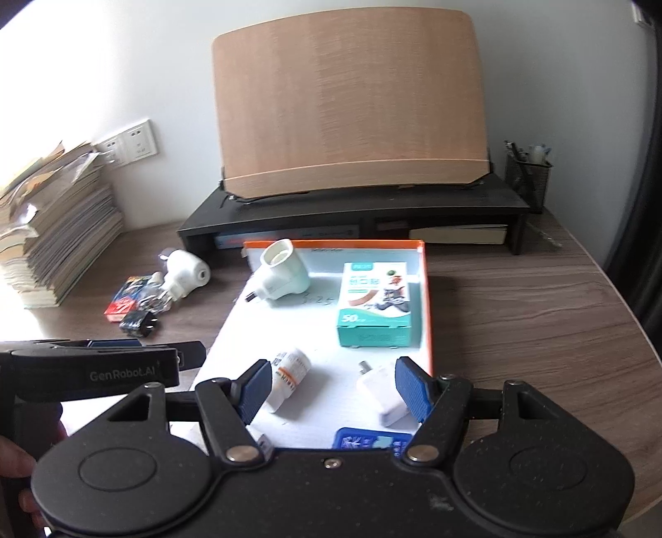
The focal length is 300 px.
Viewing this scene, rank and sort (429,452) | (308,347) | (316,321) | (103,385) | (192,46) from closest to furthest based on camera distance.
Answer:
(429,452), (103,385), (308,347), (316,321), (192,46)

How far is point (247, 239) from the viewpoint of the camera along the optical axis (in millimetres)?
463

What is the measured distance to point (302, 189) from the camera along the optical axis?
405 mm

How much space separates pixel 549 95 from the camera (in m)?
0.383

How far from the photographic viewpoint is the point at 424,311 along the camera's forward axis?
266 mm

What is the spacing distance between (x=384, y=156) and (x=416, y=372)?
1.156 feet

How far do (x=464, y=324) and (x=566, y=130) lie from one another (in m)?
0.496

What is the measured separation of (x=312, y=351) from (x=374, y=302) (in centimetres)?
7.7

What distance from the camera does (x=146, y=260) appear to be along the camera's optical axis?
50.4 centimetres

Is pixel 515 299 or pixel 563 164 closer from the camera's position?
pixel 515 299

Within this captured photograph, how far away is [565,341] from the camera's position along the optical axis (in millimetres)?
256

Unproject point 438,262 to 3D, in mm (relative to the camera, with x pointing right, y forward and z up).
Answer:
(139, 387, 36)

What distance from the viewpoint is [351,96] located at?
1.163 ft

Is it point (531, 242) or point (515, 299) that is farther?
point (531, 242)

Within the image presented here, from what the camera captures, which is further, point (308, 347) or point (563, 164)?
point (563, 164)

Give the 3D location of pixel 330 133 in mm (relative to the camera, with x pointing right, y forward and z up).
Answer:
(-2, 381, 212)

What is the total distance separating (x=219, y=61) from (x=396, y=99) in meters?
0.267

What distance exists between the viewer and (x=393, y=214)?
1.188 feet

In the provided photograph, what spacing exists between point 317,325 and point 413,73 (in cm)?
35.1

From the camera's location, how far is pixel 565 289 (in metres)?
0.312

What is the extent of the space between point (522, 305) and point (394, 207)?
7.57 inches

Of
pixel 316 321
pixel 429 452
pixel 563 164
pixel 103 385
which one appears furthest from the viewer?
pixel 563 164

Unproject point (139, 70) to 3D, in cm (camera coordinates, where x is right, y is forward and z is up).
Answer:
(-39.3, 41.3, 44.6)
